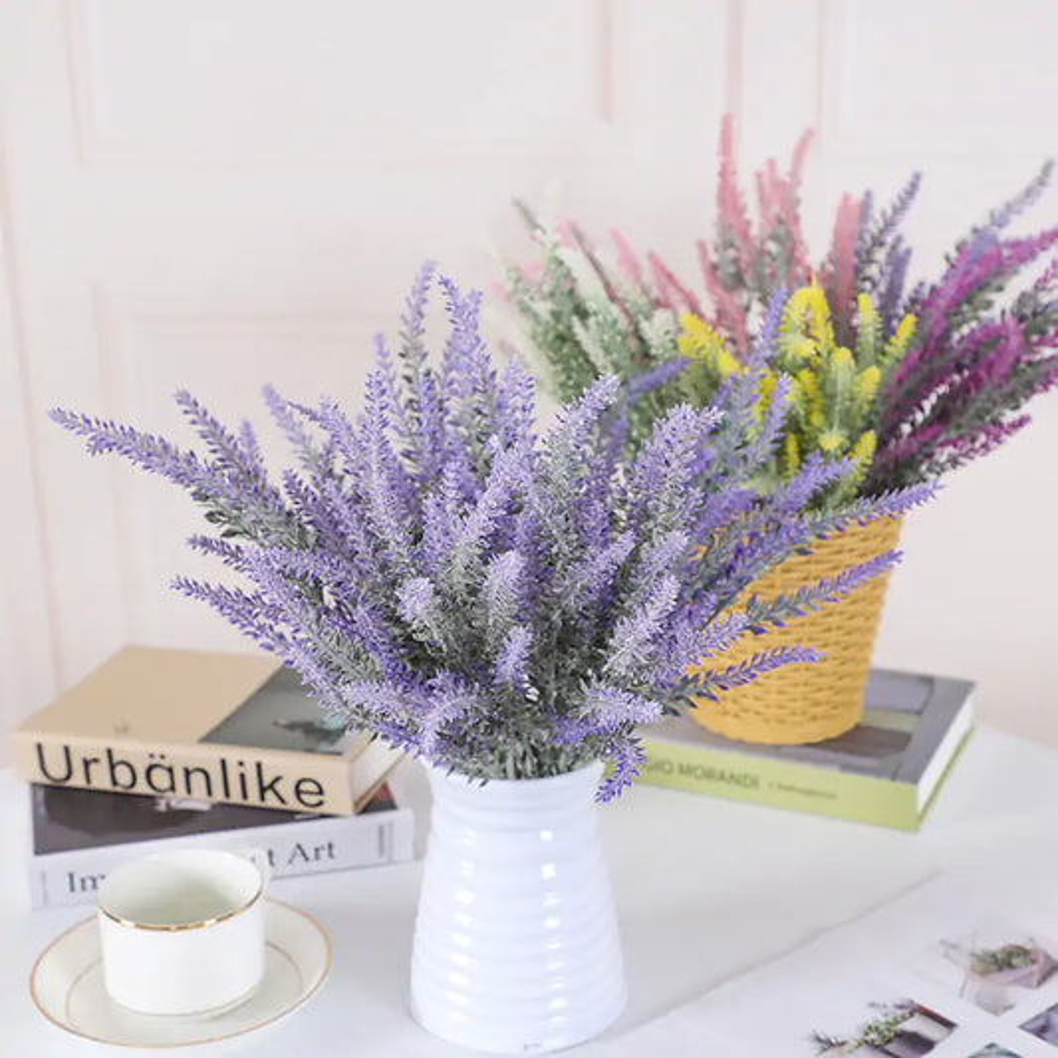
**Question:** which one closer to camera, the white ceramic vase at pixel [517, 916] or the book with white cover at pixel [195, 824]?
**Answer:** The white ceramic vase

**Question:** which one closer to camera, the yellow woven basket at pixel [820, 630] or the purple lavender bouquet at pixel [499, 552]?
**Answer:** The purple lavender bouquet

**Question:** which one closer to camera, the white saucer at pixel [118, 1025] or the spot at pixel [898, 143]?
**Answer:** The white saucer at pixel [118, 1025]

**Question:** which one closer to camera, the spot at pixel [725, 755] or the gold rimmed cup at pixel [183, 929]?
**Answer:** The gold rimmed cup at pixel [183, 929]

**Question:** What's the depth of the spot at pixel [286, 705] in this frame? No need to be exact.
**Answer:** About 139 centimeters

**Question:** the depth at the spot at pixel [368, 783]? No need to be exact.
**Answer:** About 134 centimeters

